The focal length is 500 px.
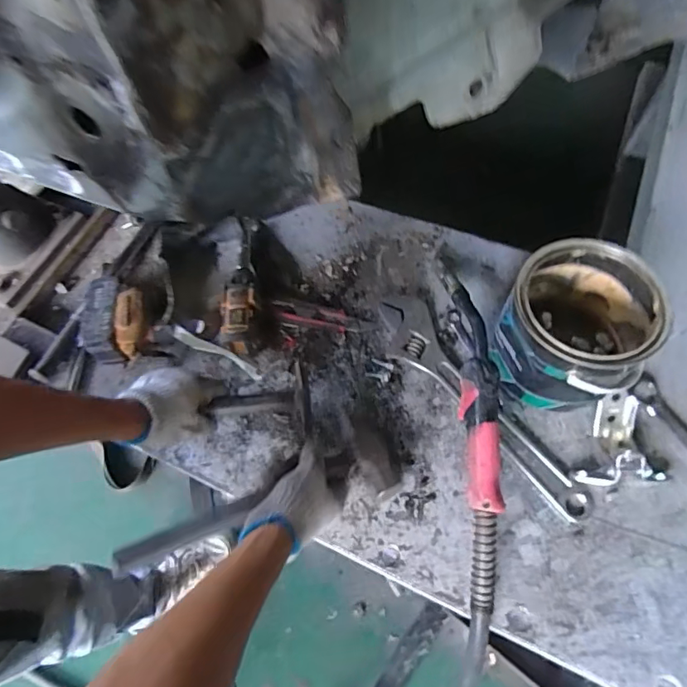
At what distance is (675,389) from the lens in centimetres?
68.5

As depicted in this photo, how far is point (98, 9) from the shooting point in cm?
20.4

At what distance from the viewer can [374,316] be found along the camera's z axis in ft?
2.427

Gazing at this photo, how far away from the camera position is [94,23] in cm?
21.1

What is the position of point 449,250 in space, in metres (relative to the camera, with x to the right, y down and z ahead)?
(0.165, -0.149, 0.795)

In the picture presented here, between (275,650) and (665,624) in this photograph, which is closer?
(665,624)

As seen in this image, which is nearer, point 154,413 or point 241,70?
point 241,70

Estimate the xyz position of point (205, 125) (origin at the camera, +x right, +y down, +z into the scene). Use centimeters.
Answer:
(-8.2, -13.0, 28.8)

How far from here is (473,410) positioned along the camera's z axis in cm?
58.9

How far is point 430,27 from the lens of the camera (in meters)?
0.379

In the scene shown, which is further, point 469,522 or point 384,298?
point 384,298

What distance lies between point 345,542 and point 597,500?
0.302m

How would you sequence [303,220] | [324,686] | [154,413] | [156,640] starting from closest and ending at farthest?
[156,640] < [154,413] < [303,220] < [324,686]

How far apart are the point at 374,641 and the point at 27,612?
66.3cm

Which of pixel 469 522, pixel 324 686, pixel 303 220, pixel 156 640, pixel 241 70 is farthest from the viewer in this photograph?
pixel 324 686

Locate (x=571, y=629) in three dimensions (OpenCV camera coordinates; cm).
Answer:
(24.2, 30.4, 57.1)

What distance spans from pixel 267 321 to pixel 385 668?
29.27 inches

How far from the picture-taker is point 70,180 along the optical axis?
0.397 m

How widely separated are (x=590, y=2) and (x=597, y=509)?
1.749 ft

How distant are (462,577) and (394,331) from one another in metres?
0.312

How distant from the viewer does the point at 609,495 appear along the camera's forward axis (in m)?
0.626

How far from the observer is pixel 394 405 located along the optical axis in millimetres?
680

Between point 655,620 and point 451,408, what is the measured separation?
0.987 feet
